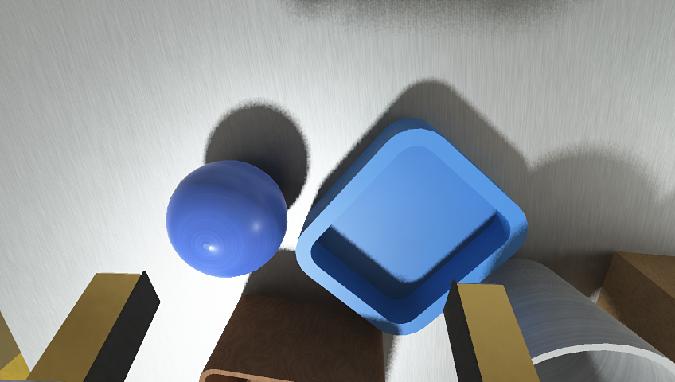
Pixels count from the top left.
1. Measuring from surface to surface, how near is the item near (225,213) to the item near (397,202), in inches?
0.3 inches
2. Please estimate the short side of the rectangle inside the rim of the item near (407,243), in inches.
2.7 inches
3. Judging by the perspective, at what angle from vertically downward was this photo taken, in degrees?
21 deg
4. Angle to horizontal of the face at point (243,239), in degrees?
34 deg
